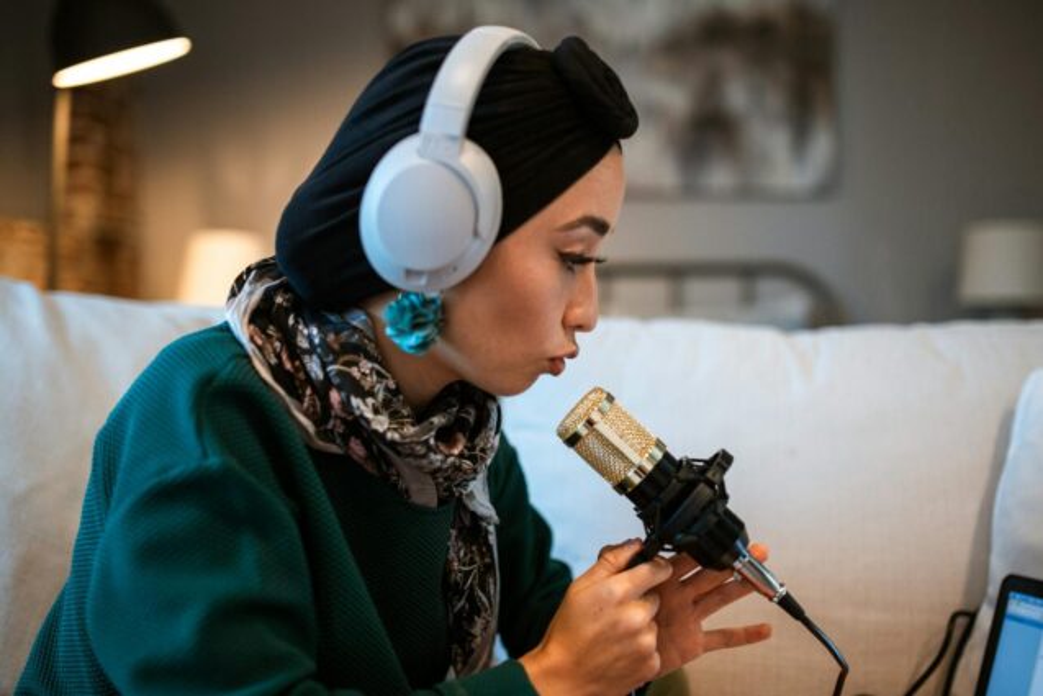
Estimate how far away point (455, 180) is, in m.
0.639
